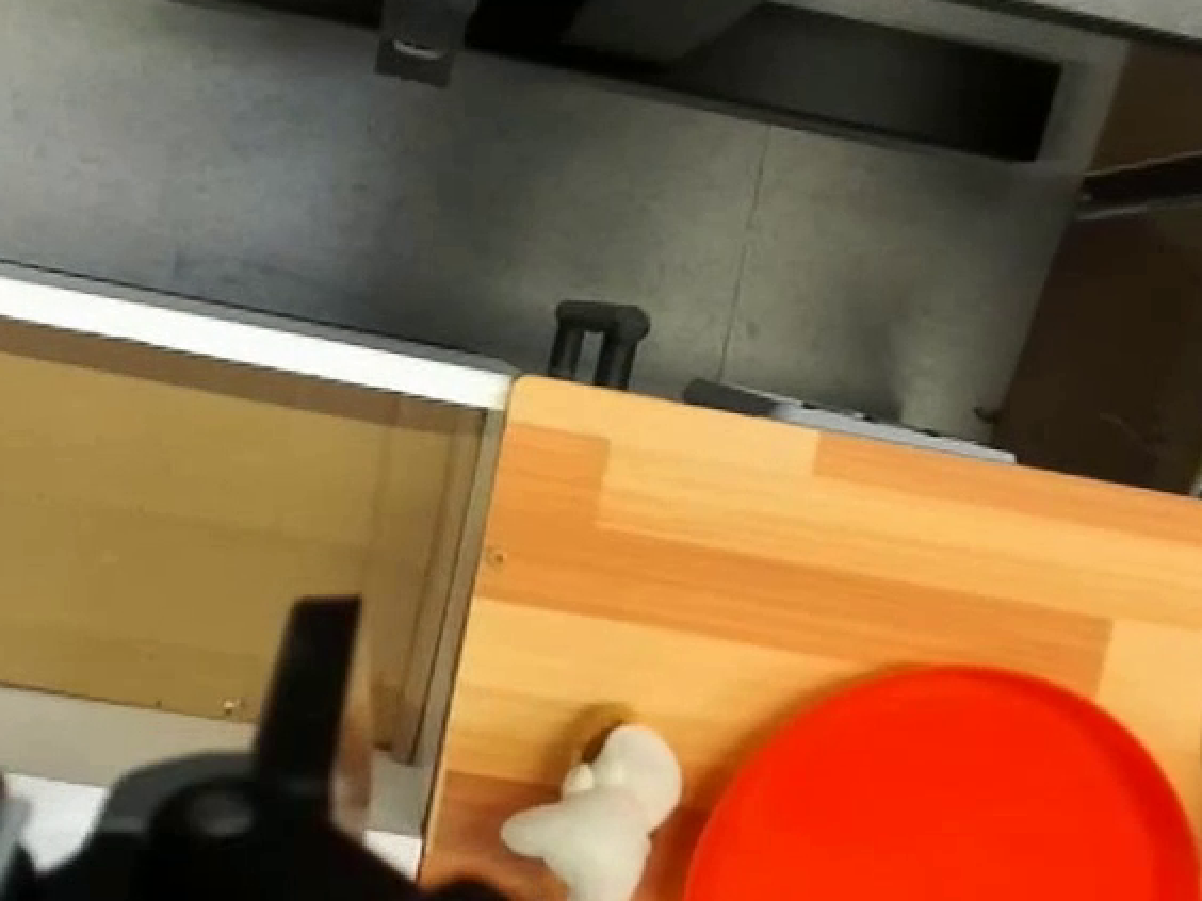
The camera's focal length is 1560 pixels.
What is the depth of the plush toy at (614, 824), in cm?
52.0
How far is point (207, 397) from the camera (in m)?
0.61
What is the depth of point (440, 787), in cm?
53.7
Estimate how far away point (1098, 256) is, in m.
1.06
